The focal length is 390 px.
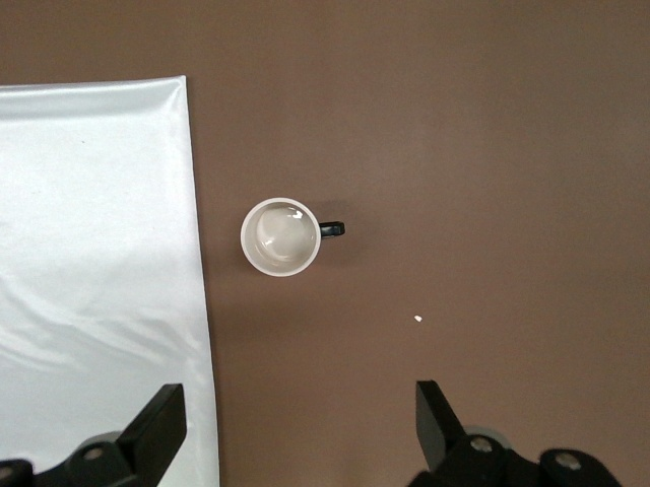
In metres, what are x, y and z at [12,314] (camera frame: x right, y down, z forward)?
(-0.452, 0.099, 0.559)

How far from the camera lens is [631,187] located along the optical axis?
54.6 centimetres

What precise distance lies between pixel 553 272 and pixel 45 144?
73.1 cm

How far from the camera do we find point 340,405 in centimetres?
57.8

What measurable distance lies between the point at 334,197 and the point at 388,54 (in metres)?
0.204

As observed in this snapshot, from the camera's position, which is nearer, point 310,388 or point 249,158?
point 249,158

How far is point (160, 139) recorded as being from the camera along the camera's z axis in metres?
0.534

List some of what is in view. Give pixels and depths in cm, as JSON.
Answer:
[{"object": "mug", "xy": [279, 236], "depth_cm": 54.4}, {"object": "cloth", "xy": [96, 275], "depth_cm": 55.4}]

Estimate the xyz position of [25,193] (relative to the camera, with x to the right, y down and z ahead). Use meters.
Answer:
(-0.418, -0.072, 0.540)

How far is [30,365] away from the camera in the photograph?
567 millimetres

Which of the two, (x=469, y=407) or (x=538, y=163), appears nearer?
(x=538, y=163)

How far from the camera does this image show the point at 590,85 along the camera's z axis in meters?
0.530

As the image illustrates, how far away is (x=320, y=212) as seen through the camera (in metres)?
0.548

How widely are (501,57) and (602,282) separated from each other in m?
0.349

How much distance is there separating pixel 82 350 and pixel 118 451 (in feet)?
1.830

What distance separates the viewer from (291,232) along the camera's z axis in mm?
545

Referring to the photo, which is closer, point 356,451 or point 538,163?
point 538,163

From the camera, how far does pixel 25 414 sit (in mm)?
575
